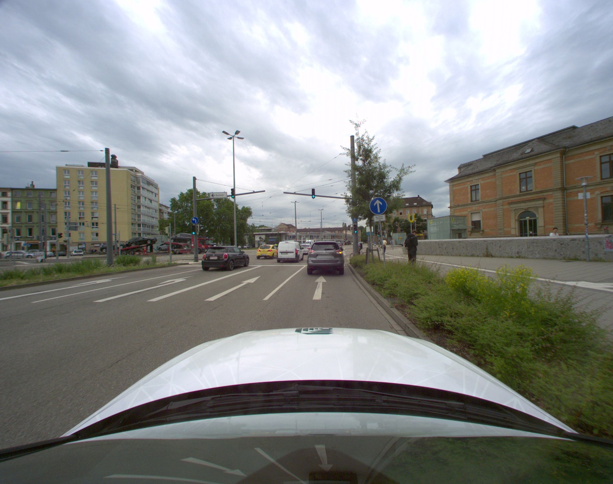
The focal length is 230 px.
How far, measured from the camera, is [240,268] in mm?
14600

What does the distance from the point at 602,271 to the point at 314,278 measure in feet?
35.3

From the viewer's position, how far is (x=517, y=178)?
94.0 ft

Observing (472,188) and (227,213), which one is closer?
(472,188)

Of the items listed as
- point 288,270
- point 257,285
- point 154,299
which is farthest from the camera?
point 288,270

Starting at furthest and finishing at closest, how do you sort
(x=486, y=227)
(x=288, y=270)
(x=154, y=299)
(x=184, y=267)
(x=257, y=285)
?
(x=486, y=227) > (x=184, y=267) > (x=288, y=270) > (x=257, y=285) > (x=154, y=299)

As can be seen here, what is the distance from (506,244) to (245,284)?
16.9 m

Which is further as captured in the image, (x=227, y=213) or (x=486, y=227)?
(x=227, y=213)

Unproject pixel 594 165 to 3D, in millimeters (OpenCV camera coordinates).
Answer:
(29107, -7598, 23512)

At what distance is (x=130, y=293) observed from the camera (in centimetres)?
710

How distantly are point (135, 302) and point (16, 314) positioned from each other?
211 cm

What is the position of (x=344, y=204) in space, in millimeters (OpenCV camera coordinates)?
(1878, -1970, 12649)

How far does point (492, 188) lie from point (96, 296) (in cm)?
4121

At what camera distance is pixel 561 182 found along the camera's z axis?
82.7ft

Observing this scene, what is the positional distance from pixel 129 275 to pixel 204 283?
575 cm

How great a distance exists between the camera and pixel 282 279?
9.74m

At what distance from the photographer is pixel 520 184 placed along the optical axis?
93.4ft

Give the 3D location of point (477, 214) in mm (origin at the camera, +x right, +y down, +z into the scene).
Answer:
(24613, -3769, 33866)

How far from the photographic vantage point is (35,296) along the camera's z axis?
6.77 m

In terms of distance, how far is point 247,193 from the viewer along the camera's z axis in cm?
1983

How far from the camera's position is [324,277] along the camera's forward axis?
34.1 feet

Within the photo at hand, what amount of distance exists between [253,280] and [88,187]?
254ft

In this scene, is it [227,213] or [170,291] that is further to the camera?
[227,213]
